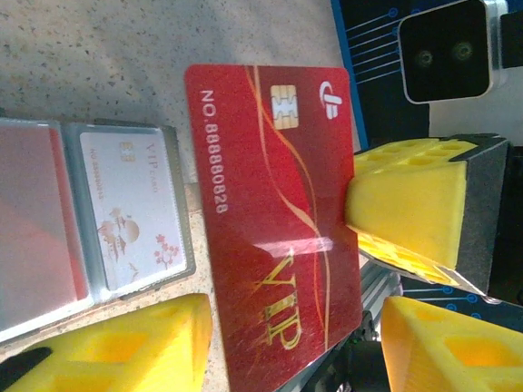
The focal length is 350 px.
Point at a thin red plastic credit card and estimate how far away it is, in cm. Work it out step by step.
Pixel: (272, 240)
Endpoints: (265, 66), (295, 375)
Span in the image = sqrt((295 - 265)^2 + (375 - 66)^2) = 310 px
Actual span: about 8.5 cm
Distance = focal length * actual span / span in the image = 350 * 8.5 / 310 = 9.6 cm
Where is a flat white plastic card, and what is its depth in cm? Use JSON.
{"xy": [132, 209], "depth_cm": 20.3}
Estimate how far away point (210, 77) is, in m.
0.08
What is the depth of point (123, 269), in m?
0.19
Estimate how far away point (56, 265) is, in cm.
16.3
